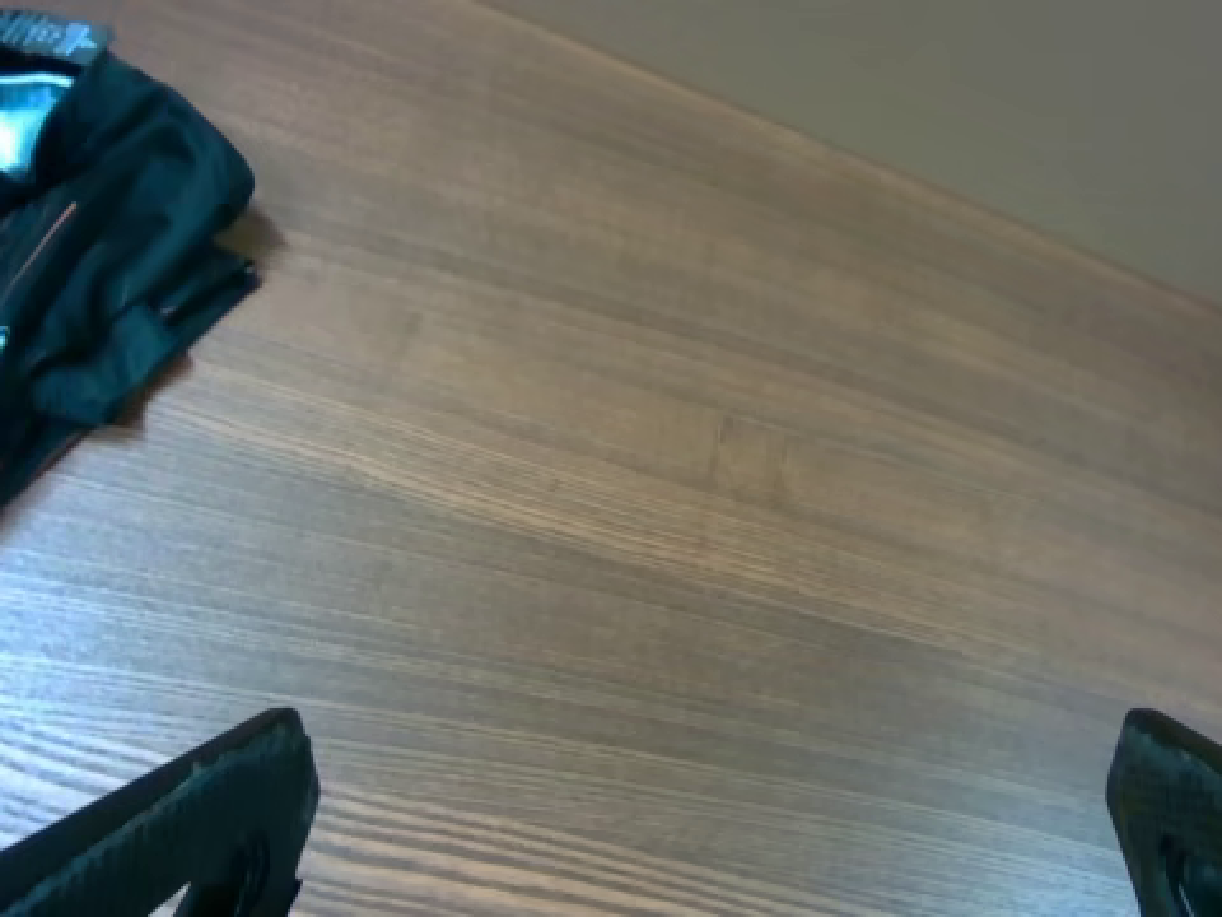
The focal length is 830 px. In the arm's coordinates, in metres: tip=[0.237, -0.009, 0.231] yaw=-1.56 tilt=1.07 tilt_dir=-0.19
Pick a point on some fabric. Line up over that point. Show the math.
Fabric: pixel (70, 278)
Where the gripper would land: (471, 916)
Error right in the image ≈ -0.196 m
Error up in the image ≈ 0.214 m
Image right, in the arm's axes = (cos(yaw), sin(yaw)) = (cos(-1.56), sin(-1.56)) = (0.011, -1.000)
Image up, in the arm's axes = (-sin(yaw), cos(yaw)) = (1.000, 0.011)
Move = error right × image right + error up × image up = -0.196 × (0.011, -1.000) + 0.214 × (1.000, 0.011) = (0.212, 0.198) m
Target = tip + move = (0.237, -0.009) + (0.212, 0.198) = (0.449, 0.189) m
Length of the move = √(0.212² + 0.198²) = 0.290 m
Lined up to begin with (within 0.02 m)? 0.290 ≥ 0.02, so no
